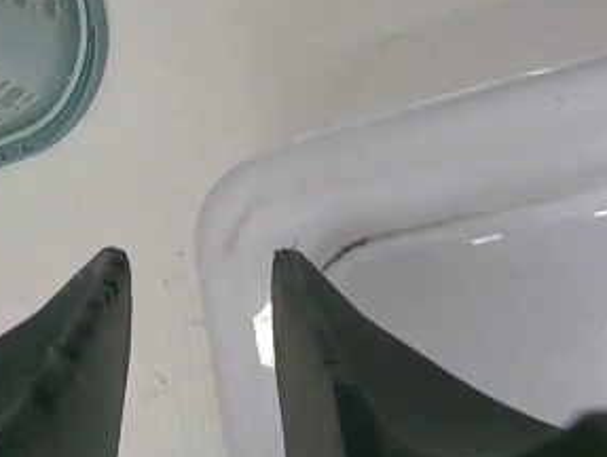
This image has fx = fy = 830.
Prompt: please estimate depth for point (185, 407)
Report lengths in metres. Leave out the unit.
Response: 0.407

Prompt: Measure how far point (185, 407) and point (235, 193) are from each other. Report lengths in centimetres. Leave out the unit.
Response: 18.8

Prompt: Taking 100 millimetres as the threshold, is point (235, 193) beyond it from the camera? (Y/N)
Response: Y

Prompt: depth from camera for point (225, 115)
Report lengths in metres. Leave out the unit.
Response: 0.408

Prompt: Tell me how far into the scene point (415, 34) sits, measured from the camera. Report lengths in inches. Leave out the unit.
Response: 15.1

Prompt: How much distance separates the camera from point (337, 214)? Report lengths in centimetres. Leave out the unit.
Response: 24.1

